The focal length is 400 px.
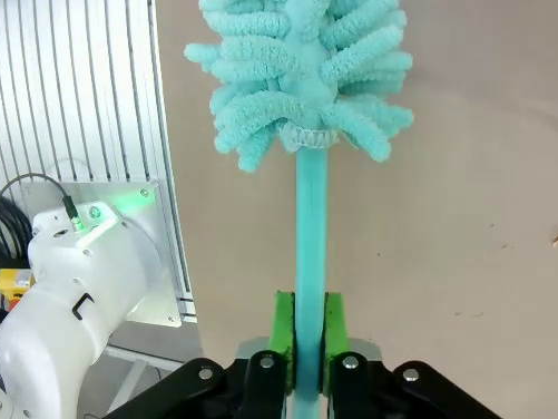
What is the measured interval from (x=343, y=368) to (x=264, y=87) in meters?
0.081

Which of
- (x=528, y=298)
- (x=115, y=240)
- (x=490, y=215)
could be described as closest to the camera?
(x=490, y=215)

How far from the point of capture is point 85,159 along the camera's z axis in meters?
0.504

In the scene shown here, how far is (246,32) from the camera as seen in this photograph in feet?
0.353

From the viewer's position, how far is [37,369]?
0.324 m

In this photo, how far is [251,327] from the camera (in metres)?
0.396

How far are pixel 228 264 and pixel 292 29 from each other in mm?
285

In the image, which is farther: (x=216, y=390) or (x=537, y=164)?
(x=537, y=164)

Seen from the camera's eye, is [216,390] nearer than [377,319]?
Yes

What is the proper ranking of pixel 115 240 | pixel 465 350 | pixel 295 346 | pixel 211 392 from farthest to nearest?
pixel 115 240 → pixel 465 350 → pixel 295 346 → pixel 211 392

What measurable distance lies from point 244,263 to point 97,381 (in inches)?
77.68

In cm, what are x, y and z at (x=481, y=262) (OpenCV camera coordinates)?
(18.2, 4.9, 32.8)

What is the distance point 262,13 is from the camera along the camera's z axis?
0.346 ft

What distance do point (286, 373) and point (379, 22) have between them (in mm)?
102

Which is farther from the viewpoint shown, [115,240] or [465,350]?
[115,240]

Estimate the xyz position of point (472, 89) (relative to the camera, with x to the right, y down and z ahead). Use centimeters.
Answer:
(14.5, -8.9, 26.8)

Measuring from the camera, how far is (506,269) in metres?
0.327

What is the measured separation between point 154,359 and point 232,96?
1.819 m

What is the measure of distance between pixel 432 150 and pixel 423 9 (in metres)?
0.108

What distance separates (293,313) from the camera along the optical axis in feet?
0.414

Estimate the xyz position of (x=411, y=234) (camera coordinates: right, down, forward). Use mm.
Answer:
(112, 22, 327)

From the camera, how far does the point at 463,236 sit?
32.0 centimetres

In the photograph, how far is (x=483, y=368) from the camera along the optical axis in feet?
1.253
